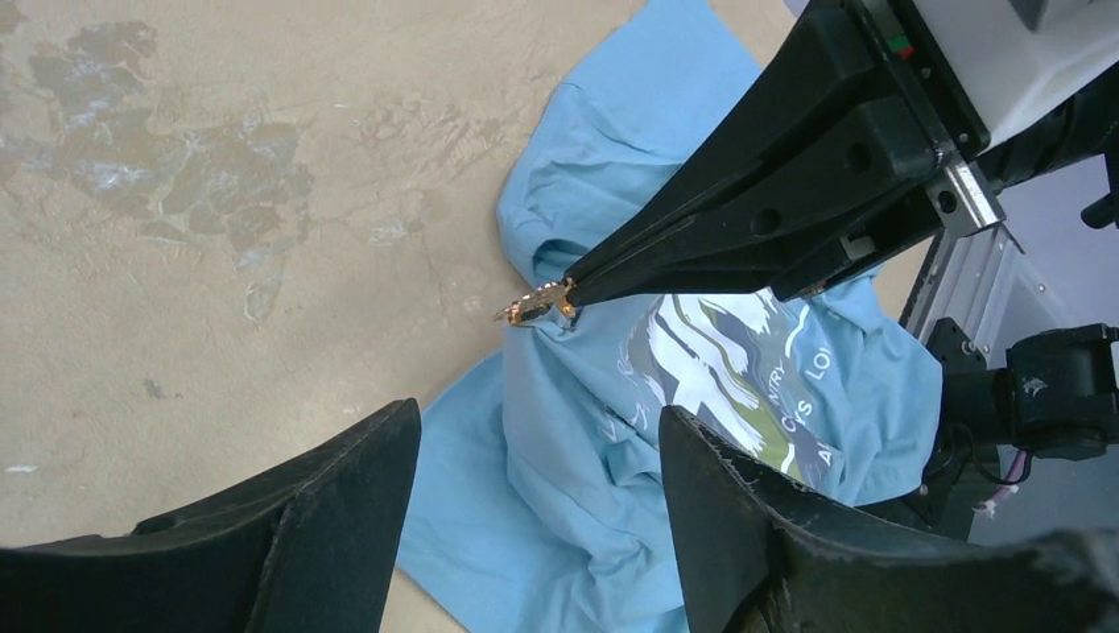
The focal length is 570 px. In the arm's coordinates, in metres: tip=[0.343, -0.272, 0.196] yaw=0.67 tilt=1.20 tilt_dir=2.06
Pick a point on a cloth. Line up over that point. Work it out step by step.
Cloth: at (537, 537)
Going straight down, the gripper lands at: (409, 462)
Offset right in the picture ≈ 0.073 m
Offset up in the picture ≈ -0.038 m
Picture right, in the arm's axes = (cos(yaw), sin(yaw)) = (cos(0.67), sin(0.67)) = (0.784, 0.621)
Picture up, in the arm's axes = (-sin(yaw), cos(yaw)) = (-0.621, 0.784)
Move = offset right * picture right + offset up * picture up = 0.073 * (0.784, 0.621) + (-0.038) * (-0.621, 0.784) = (0.081, 0.016) m
Target = tip + move = (0.343, -0.272) + (0.081, 0.016) = (0.424, -0.256) m
Length of the move = sqrt(0.081^2 + 0.016^2) = 0.083 m
Already lined up (within 0.02 m)? 0.083 >= 0.02, so no
